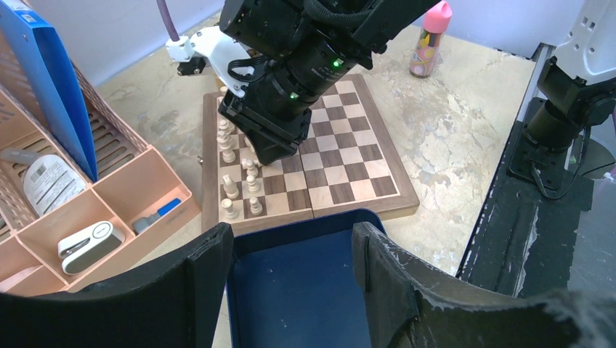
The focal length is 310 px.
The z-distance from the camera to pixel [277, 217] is 40.3 centimetres.
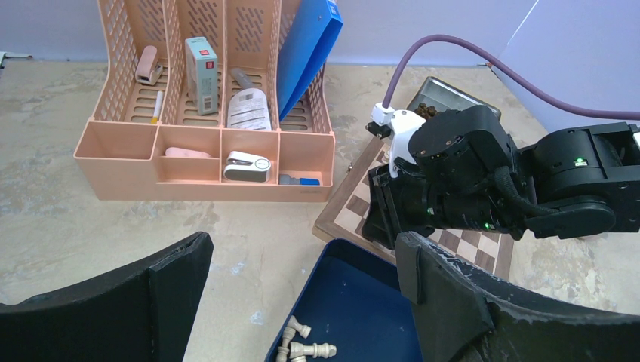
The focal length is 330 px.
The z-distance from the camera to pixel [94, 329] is 7.1 centimetres.
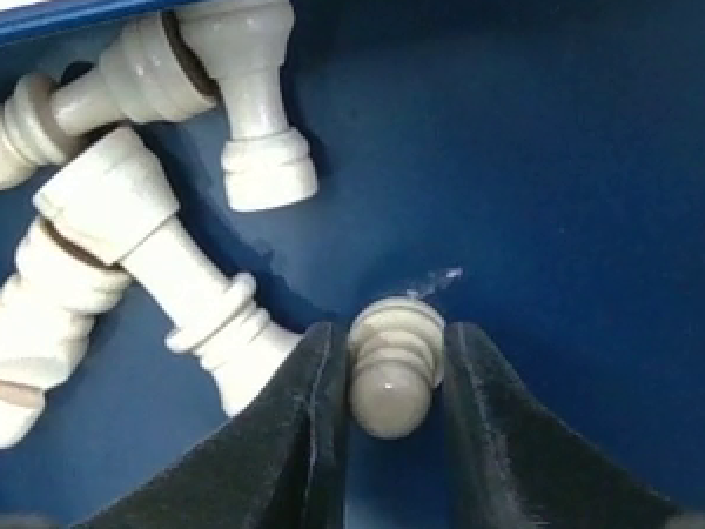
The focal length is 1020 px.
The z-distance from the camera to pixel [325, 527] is 10.5 centimetres.
